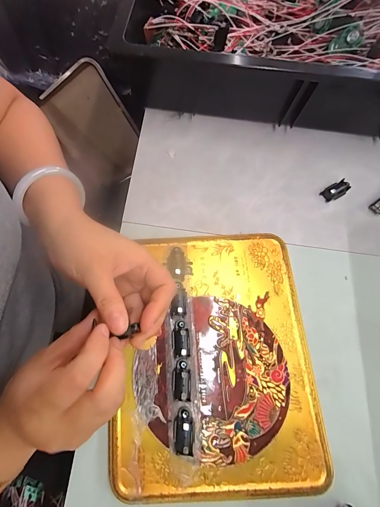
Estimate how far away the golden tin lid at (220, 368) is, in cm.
27.2
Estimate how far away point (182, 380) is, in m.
0.253
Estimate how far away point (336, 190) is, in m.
0.330
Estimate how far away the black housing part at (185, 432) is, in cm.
24.6
